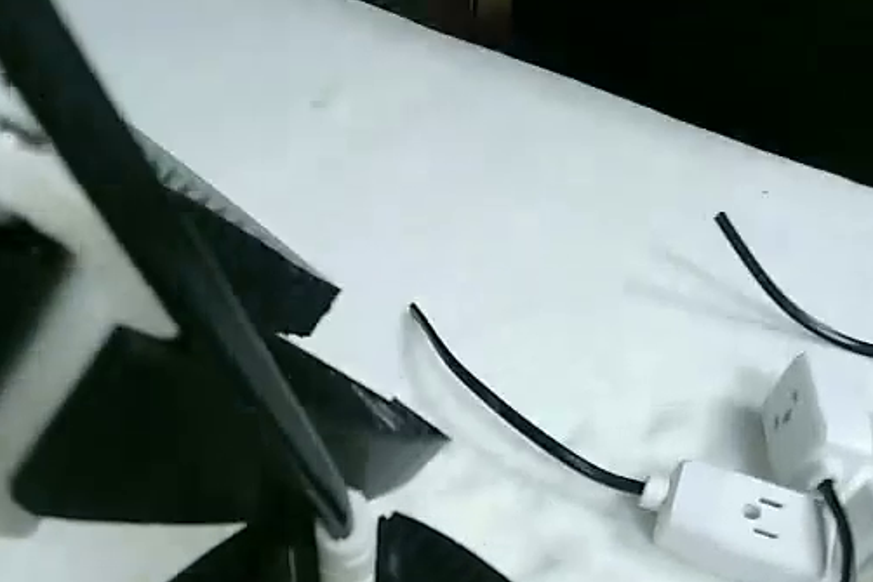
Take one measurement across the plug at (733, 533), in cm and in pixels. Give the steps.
Actual size: about 3.3 cm
Edges: (719, 575), (752, 478)
Size in pixels = sqrt((752 - 719)^2 + (575 - 478)^2) = 102 px
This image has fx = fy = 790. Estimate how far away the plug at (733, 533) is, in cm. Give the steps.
Depth = focal length * actual size / size in pixels = 790 * 3.3 / 102 = 25.6 cm
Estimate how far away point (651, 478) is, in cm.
25.9
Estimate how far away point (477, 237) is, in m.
0.369
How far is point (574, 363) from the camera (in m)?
0.315
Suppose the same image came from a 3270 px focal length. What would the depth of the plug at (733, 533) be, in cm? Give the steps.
Depth = focal length * actual size / size in pixels = 3270 * 3.3 / 102 = 105.8 cm
